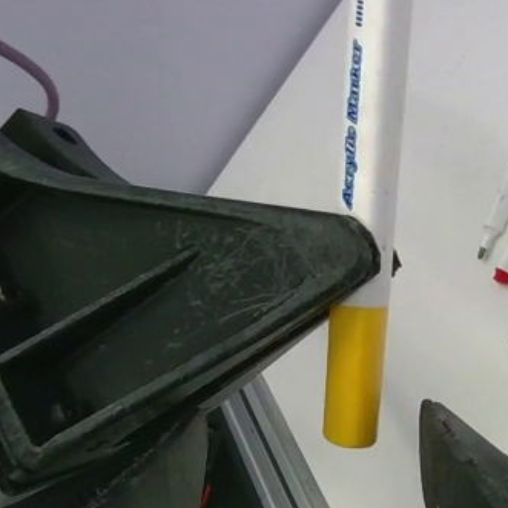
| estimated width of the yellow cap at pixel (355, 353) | 11 millimeters |
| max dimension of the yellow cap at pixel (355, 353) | 29 millimeters |
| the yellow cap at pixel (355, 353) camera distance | 124 millimeters |
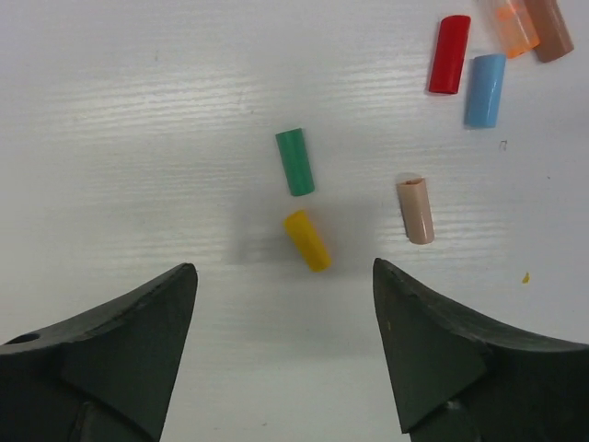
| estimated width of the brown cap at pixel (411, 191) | 13 millimeters |
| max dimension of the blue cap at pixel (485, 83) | 30 millimeters |
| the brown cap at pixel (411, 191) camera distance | 170 millimeters |
